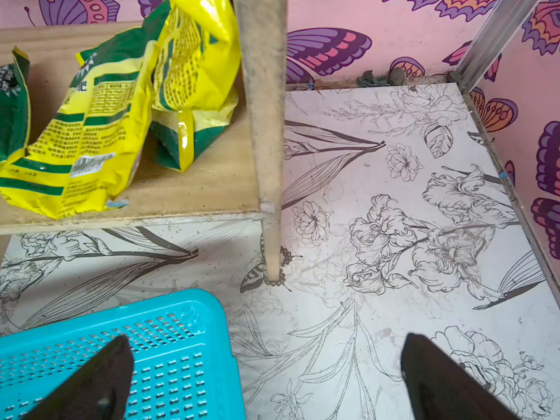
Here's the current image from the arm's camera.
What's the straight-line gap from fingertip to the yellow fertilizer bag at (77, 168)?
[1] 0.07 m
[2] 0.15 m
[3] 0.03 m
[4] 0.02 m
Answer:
[2] 0.15 m
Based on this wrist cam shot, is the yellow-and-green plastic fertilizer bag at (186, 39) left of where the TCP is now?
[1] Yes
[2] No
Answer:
[1] Yes
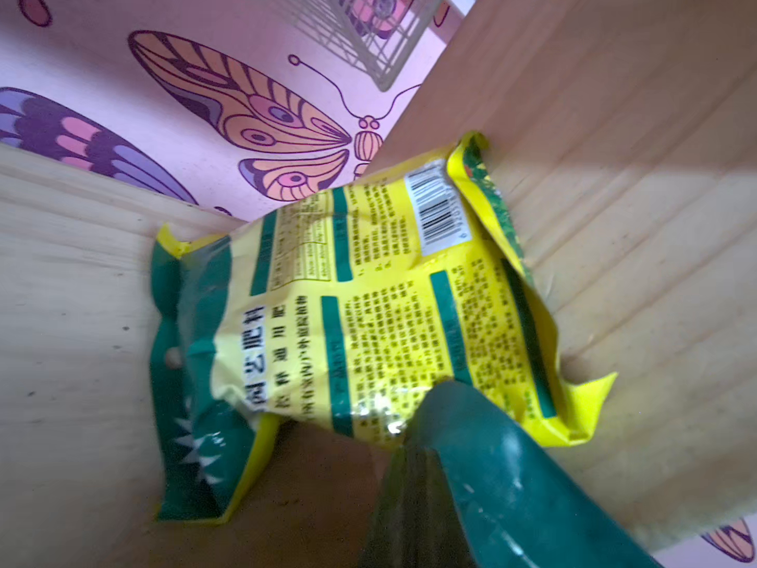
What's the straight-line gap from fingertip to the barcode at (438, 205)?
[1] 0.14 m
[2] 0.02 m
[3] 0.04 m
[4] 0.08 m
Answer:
[4] 0.08 m
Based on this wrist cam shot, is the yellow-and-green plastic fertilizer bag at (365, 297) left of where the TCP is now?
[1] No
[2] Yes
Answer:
[2] Yes
